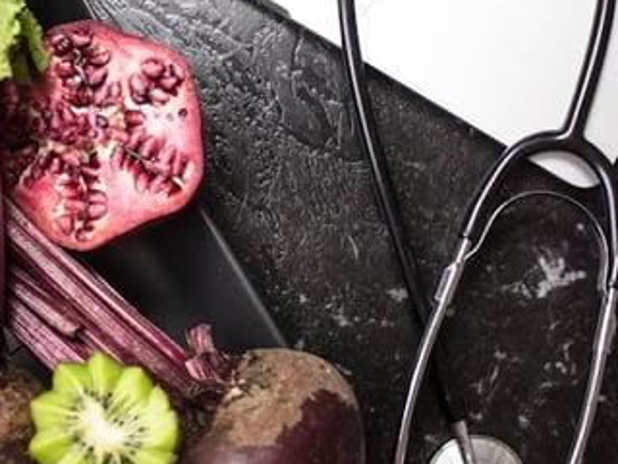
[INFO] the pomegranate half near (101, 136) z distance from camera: 85 cm
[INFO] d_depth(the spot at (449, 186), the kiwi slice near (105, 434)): 17 cm
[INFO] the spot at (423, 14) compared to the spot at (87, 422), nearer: The spot at (87, 422)
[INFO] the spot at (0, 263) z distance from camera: 82 cm
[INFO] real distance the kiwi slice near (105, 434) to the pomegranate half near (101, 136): 15 cm
